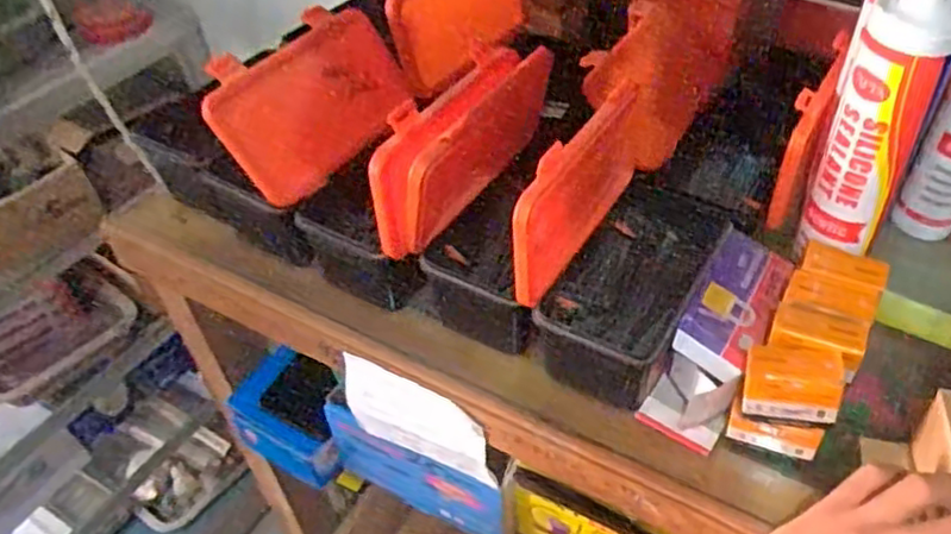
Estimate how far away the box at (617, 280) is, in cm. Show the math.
Endpoints: (663, 188), (571, 389)
True size ≈ 13.3 cm
Size in pixels = √((663 − 571)² + (389 − 188)²) = 221 px
Focal length ≈ 770 px
Distance from the camera = focal length × true size ÷ size in pixels = 770 × 13.3 ÷ 221 = 46.3 cm
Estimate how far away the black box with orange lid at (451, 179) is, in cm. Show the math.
Endpoints: (536, 45), (505, 352)
True size ≈ 19.4 cm
Size in pixels = √((536 − 505)² + (352 − 45)²) = 309 px
Distance from the camera = focal length × true size ÷ size in pixels = 770 × 19.4 ÷ 309 = 48.3 cm
